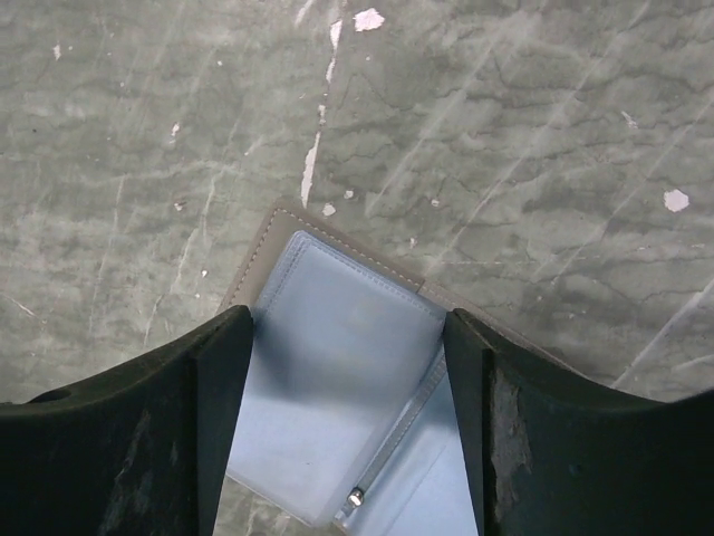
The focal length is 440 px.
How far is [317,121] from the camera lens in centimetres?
14.3

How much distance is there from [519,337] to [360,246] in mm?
64

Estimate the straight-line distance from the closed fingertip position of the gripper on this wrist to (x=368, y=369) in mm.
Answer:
21

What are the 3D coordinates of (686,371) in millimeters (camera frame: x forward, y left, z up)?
(150, -111, -37)

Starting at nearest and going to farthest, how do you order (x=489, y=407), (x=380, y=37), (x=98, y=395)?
(x=98, y=395)
(x=489, y=407)
(x=380, y=37)

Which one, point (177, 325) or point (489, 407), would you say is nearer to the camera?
point (489, 407)

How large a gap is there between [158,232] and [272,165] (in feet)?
0.16

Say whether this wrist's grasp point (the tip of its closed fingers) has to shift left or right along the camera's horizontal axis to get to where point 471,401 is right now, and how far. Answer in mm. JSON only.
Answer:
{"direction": "right", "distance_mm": 30}

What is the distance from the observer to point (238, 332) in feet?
0.43

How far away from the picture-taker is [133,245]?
0.527ft

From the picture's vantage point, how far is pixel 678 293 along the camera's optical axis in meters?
0.14

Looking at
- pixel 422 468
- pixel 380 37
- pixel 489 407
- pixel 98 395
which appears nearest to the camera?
pixel 98 395

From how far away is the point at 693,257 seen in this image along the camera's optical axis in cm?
14.2

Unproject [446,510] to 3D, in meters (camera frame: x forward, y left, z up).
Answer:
(0.163, -0.031, -0.092)

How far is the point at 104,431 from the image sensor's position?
6.4cm

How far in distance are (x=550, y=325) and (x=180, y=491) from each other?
12.3 cm

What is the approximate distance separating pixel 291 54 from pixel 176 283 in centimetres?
9.0

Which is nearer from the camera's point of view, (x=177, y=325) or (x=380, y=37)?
(x=380, y=37)

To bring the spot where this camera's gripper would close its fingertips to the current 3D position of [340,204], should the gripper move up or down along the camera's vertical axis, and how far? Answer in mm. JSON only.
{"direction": "up", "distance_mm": 37}

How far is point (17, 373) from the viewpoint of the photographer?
0.18 meters

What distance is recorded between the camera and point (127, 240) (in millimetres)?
160

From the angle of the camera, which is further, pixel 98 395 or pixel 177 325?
pixel 177 325

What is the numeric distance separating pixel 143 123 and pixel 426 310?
11.7 centimetres

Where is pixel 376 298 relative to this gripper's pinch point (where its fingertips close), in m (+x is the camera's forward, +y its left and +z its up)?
(-0.001, -0.007, 0.005)

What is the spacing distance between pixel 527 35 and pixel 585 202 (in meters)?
0.06

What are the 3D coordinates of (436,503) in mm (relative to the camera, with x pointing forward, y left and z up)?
(162, -27, -89)

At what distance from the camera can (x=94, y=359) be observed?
17.4cm
